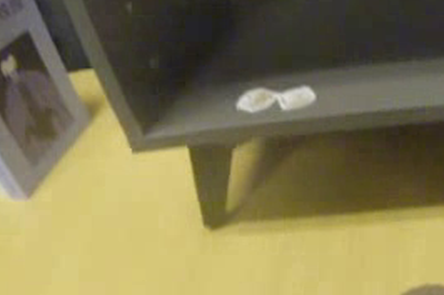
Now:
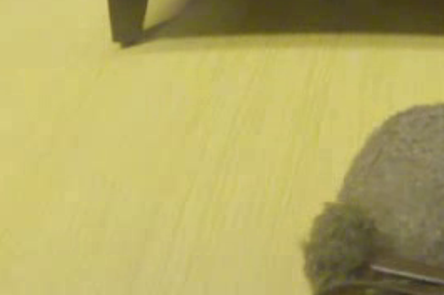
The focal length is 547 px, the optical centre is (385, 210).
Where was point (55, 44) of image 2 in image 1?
[157, 222]
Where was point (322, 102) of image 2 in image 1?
[362, 267]
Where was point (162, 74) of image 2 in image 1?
[246, 253]
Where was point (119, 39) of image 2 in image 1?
[208, 222]
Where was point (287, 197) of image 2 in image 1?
out of view
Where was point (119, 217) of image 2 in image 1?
out of view
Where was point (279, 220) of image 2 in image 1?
out of view
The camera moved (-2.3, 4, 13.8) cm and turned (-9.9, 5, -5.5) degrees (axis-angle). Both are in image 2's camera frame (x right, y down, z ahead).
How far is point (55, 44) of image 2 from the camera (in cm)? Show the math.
Match in image 1: (157, 222)
Lens distortion: too large to triangulate
Estimated depth ≈ 29.9 cm
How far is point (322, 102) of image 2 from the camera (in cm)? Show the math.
Match in image 1: (362, 267)
Lens distortion: too large to triangulate
Estimated depth ≈ 26.7 cm
